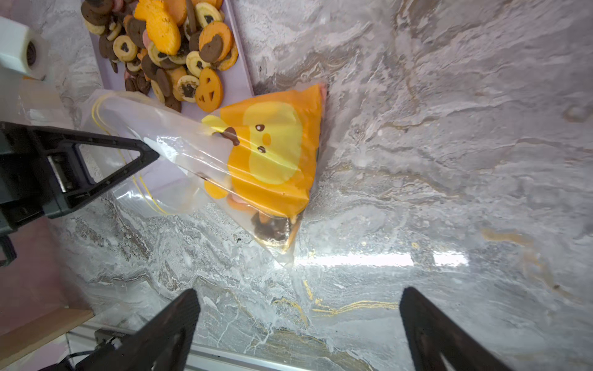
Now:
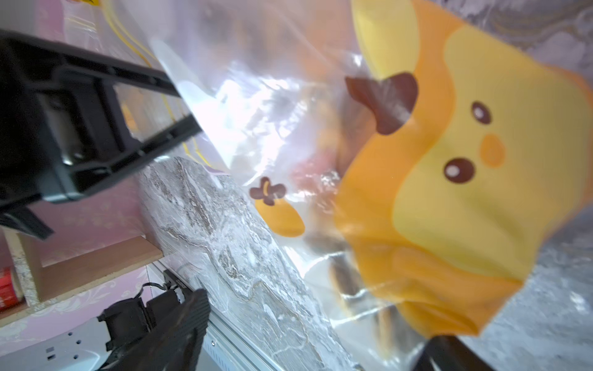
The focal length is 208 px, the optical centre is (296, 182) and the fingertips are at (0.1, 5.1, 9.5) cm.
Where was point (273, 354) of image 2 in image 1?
[218, 343]
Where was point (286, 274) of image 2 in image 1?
[216, 258]
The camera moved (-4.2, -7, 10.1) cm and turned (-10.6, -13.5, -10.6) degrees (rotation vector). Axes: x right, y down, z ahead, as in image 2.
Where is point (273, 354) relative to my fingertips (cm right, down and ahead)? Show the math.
Same point in image 1: (218, 343)
Lens distortion: small
Without the rotation = (218, 343) rotated by (10.6, 13.5, 10.6) degrees = (255, 271)
Parallax in y = 271 − 354 = -83 px
Pixels from centre = 271 − 182 = 89 px
Depth = (focal length × move down − pixels from centre × move ahead) / parallax = (208 × (-7) − 89 × 10.1) / (-83) = (-1456 − 898.9) / (-83) = -2354.9 / (-83) = 28.4 cm
Right of the camera ≈ -3.2 cm
Down from the camera ≈ 22.0 cm
From the fingertips = (right, down, depth) − fingertips = (-3.2, 22.0, 28.4) − (0.1, 5.1, 9.5) = (-3.3, 16.9, 18.9) cm
Between the fingers? no
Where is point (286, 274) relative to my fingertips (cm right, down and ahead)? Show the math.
Same point in image 1: (216, 258)
Lens distortion: small
Without the rotation = (216, 258) rotated by (10.6, 13.5, 10.6) degrees = (263, 204)
Parallax in y = 204 − 274 = -70 px
Pixels from centre = 204 − 182 = 22 px
Depth = (focal length × move down − pixels from centre × move ahead) / parallax = (208 × (-7) − 22 × 10.1) / (-70) = (-1456 − 222.2) / (-70) = -1678.2 / (-70) = 24.0 cm
Right of the camera ≈ -1.2 cm
Down from the camera ≈ 9.9 cm
From the fingertips = (right, down, depth) − fingertips = (-1.2, 9.9, 24.0) − (0.1, 5.1, 9.5) = (-1.3, 4.8, 14.5) cm
Between the fingers? no
